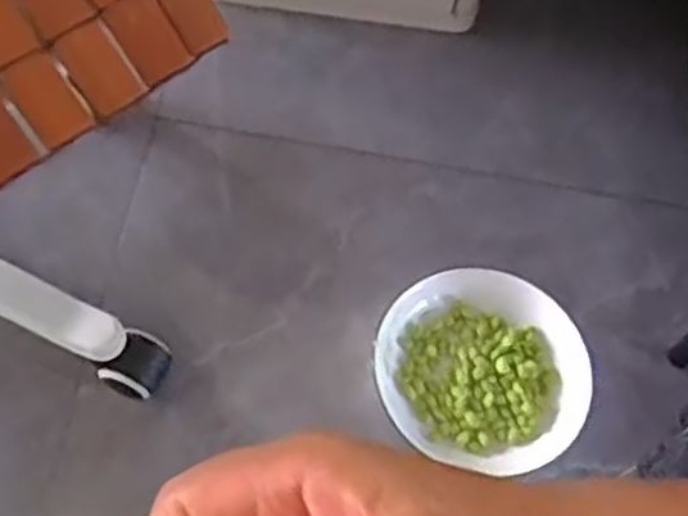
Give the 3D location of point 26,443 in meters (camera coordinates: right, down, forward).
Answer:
(-0.266, 0.155, 0.709)

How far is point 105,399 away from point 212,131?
0.960 feet

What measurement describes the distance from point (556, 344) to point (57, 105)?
51.7 cm

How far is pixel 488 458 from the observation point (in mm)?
722

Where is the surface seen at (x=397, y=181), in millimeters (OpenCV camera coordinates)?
(53, -76, 856)

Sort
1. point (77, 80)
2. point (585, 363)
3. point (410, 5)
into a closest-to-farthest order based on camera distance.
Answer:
point (77, 80) < point (585, 363) < point (410, 5)

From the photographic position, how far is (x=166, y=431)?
2.420 ft

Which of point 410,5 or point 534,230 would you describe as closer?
point 534,230

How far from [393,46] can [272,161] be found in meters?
0.209

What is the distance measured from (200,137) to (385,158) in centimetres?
18.8

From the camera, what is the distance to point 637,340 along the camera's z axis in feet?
2.700

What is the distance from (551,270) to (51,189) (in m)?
0.492

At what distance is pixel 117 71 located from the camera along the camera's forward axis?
390mm

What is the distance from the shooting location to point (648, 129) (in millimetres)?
869

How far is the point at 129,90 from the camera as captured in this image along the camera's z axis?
389 mm

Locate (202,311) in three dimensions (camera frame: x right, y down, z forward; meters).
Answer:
(-0.130, 0.049, 0.784)

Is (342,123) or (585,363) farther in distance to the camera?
(342,123)

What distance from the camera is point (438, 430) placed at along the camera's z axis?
0.728 m

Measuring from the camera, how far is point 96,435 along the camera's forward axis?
72.2 cm

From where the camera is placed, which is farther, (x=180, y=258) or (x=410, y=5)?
(x=410, y=5)

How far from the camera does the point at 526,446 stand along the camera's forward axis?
73.5 cm

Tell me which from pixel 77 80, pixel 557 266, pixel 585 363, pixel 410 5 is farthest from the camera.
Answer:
pixel 410 5

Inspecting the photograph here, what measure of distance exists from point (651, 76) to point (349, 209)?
331 mm
